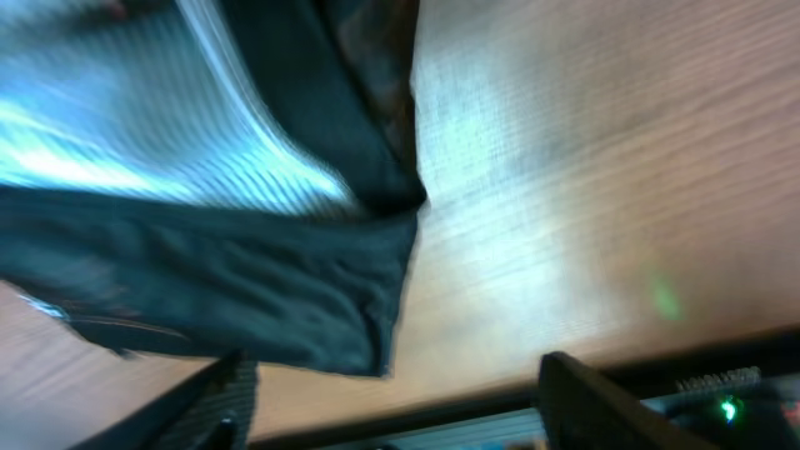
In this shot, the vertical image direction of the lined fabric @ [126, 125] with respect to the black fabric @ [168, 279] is up.
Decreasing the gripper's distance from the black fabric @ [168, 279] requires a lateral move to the left.
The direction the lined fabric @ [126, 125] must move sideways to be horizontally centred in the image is right.
